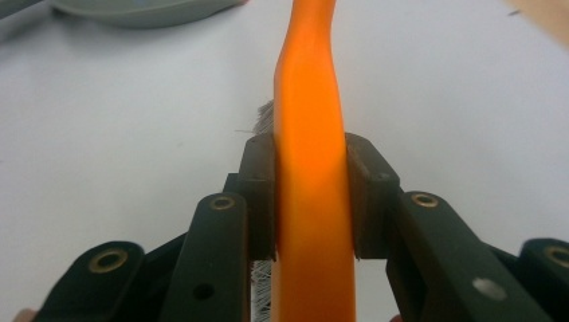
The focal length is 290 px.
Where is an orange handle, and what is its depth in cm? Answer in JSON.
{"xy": [313, 297], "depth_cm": 7.9}
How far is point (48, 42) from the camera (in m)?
0.255
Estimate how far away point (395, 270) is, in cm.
7.5
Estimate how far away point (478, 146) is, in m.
0.193
